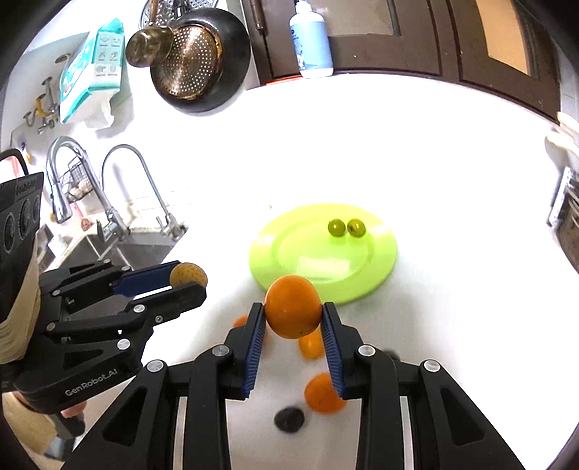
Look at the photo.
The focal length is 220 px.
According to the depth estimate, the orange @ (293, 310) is 104mm from the camera.
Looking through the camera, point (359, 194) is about 395mm away.
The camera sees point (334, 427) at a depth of 153mm.
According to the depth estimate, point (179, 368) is 65mm from the camera.
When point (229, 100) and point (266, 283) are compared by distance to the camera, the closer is point (266, 283).
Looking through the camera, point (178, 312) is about 115mm away.
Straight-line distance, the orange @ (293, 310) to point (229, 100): 395mm.
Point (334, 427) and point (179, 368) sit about 170mm from each other.
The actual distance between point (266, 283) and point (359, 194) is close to 243mm.
